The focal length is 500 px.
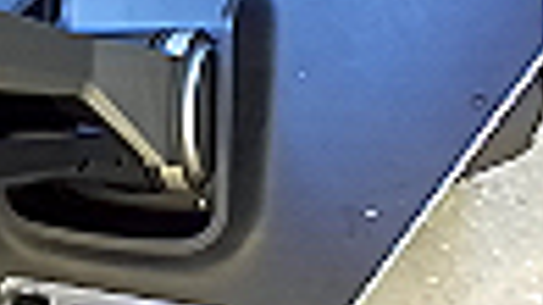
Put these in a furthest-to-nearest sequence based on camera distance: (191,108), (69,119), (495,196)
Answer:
(495,196), (191,108), (69,119)

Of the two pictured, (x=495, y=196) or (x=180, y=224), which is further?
(x=495, y=196)

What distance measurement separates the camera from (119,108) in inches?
11.67

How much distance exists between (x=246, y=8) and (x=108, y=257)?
0.816ft

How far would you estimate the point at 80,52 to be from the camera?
0.26m

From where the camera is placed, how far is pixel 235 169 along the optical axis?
41.1 centimetres

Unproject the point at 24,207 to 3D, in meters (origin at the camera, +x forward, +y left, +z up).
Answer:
(0.446, 0.230, -0.053)

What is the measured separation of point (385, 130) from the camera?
0.40 meters

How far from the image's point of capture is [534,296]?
654 millimetres

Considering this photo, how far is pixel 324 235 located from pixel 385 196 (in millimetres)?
55

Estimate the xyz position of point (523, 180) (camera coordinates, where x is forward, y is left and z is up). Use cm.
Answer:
(65.3, -29.4, -3.0)

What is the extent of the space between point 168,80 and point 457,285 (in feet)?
1.56

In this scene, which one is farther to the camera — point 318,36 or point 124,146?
point 318,36

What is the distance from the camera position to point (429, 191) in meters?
0.40

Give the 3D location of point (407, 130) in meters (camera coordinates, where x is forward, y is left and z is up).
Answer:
(0.402, -0.101, 0.018)

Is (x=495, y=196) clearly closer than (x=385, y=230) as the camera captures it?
No

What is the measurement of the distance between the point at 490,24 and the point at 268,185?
20.4 cm

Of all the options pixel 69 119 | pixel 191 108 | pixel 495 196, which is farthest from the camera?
pixel 495 196

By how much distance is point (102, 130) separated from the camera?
1.013 feet

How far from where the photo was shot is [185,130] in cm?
36.4

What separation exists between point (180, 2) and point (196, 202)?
18.4 cm

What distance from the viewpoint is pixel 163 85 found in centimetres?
34.6

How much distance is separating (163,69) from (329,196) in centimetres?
16.3
